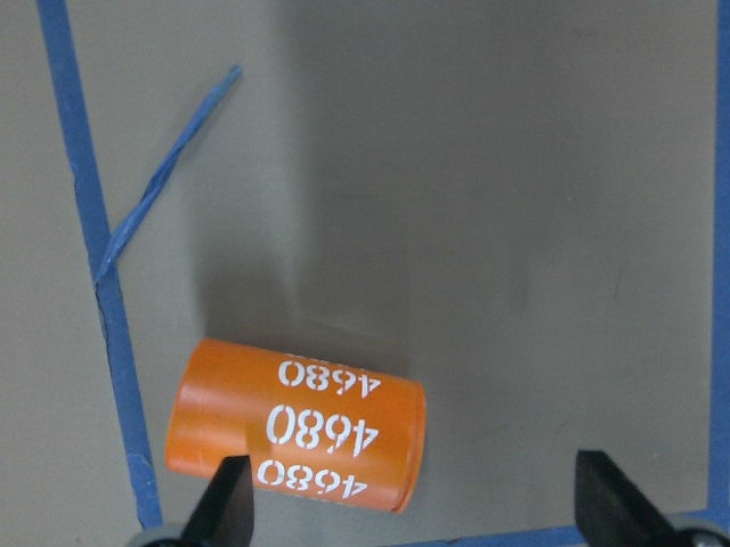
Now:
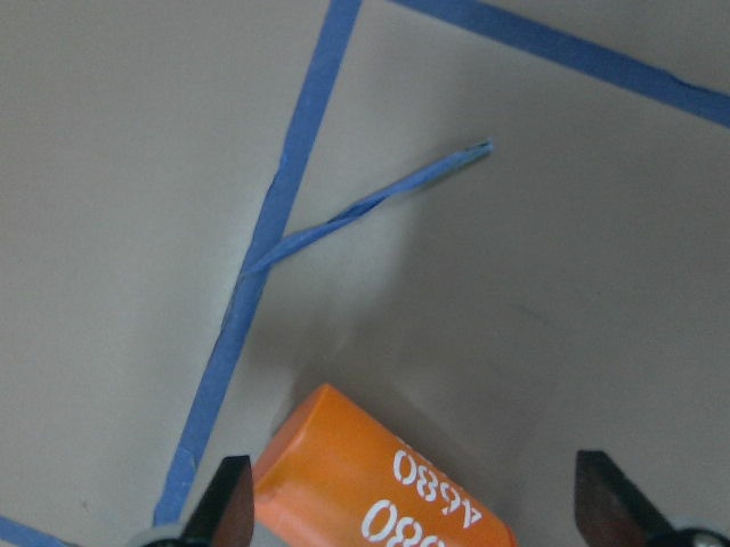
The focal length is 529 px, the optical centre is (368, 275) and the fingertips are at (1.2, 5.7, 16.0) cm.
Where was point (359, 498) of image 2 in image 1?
[255, 414]
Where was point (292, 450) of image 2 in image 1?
[181, 404]
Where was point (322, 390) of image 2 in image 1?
[199, 344]
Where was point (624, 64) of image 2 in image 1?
out of view
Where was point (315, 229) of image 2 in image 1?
[133, 213]
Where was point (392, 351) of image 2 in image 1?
[258, 283]
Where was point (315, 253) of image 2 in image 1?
[145, 233]
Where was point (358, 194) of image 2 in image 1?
[153, 164]
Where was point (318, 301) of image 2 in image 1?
[171, 272]
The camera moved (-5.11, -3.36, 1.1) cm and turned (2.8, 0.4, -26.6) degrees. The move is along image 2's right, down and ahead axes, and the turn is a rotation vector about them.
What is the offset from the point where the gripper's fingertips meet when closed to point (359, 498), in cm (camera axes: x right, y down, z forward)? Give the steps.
Match in image 1: (255, 414)
Lens distortion: small
With the camera's turn undone = (255, 414) rotated by (-2.8, -0.4, 26.6) degrees = (193, 374)
Parallax in x = 193 − 359 = -166 px
Pixels from centre = 193 − 368 = -175 px
Depth = (focal length × move right − pixels from centre × move ahead) / parallax = (529 × (-5.11) − (-175) × 1.1) / (-166) = (-2703.19 − (-192.5)) / (-166) = -2510.69 / (-166) = 15.1 cm
Right of the camera = (x − centre x) × depth / focal length = (359 − 368) × 15.1 / 529 = -0.3 cm
Down from the camera = (y − centre y) × depth / focal length = (498 − 275) × 15.1 / 529 = 6.4 cm
From the fingertips = (right, down, depth) − fingertips = (-0.3, 6.4, 15.1) − (1.2, 5.7, 16.0) = (-1.5, 0.7, -0.9) cm
Between the fingers? yes
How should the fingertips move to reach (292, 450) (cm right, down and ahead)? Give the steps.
Match in image 1: (181, 404)
Lens distortion: small
With the camera's turn undone = (181, 404) rotated by (-2.8, -0.4, 26.6) degrees = (131, 331)
Parallax in x = 131 − 292 = -161 px
Pixels from centre = 131 − 368 = -237 px
Depth = (focal length × move right − pixels from centre × move ahead) / parallax = (529 × (-5.11) − (-237) × 1.1) / (-161) = (-2703.19 − (-260.7)) / (-161) = -2442.49 / (-161) = 15.2 cm
Right of the camera = (x − centre x) × depth / focal length = (292 − 368) × 15.2 / 529 = -2.2 cm
Down from the camera = (y − centre y) × depth / focal length = (450 − 275) × 15.2 / 529 = 5.0 cm
From the fingertips = (right, down, depth) − fingertips = (-2.2, 5.0, 15.2) − (1.2, 5.7, 16.0) = (-3.4, -0.7, -0.8) cm
Between the fingers? maybe
